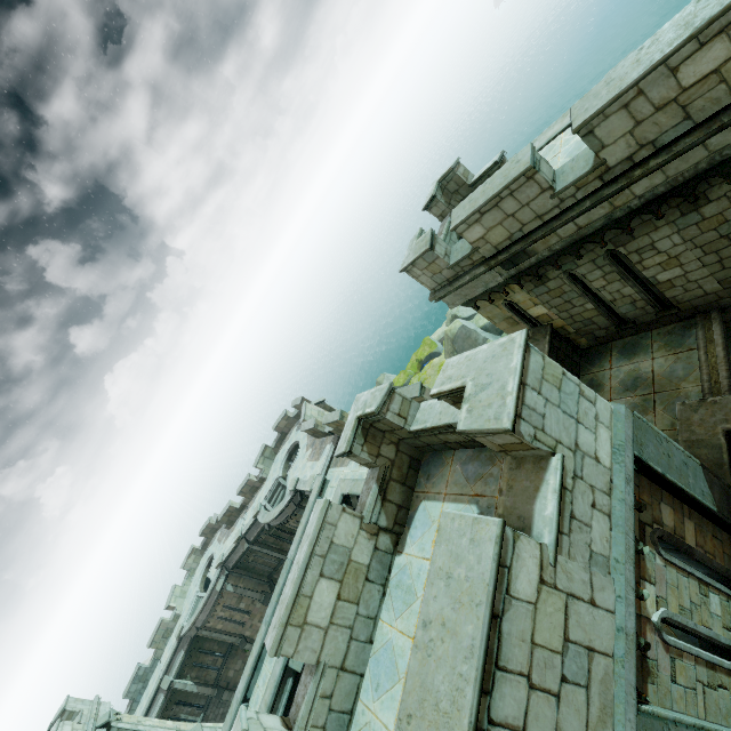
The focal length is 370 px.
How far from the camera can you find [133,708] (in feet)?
102

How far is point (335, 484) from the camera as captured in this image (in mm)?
21453

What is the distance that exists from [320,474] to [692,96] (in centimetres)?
2211

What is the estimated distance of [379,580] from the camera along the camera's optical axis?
20.3 ft

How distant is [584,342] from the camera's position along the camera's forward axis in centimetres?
1097

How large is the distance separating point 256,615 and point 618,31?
113 metres

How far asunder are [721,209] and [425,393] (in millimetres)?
10218

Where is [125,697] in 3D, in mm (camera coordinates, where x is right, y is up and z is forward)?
(-20433, -28199, 31062)

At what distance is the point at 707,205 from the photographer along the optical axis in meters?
6.76

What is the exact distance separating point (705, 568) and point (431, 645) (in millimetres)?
5252

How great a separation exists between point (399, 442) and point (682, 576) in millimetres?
4422

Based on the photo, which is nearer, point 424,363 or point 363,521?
point 363,521

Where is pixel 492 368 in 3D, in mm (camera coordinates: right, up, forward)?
(1475, -33, 4234)

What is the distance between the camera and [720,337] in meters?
8.18

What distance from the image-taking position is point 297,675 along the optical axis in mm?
16219

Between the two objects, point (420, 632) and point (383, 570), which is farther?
point (383, 570)

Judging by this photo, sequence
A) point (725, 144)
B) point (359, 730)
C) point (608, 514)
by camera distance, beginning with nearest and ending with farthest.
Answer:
point (608, 514) → point (359, 730) → point (725, 144)

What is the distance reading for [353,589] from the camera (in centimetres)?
593

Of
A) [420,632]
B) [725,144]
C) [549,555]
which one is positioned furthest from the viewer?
[725,144]

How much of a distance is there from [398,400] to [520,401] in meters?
2.86

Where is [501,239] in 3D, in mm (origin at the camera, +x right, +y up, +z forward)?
(3180, 2941, 8516)

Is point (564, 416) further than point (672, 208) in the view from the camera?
No

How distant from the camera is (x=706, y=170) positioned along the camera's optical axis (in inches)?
247
